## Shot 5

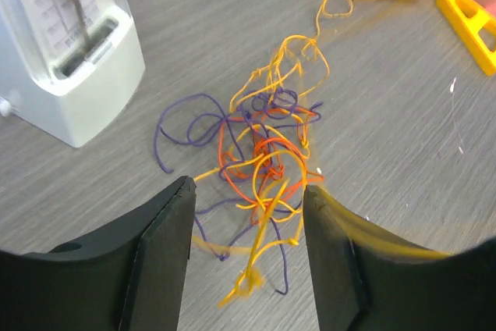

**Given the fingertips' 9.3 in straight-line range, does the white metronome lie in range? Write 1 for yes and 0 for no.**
1

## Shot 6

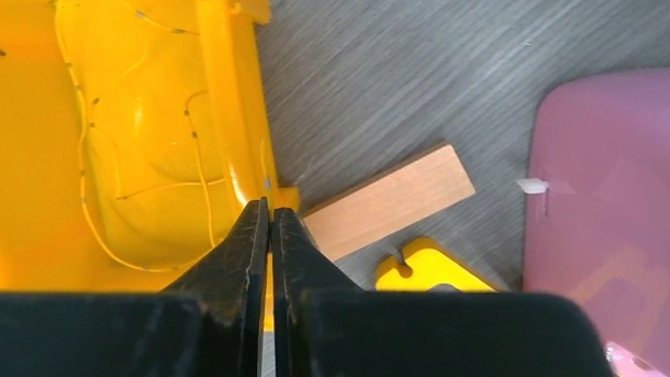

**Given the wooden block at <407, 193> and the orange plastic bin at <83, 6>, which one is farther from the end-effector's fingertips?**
The orange plastic bin.

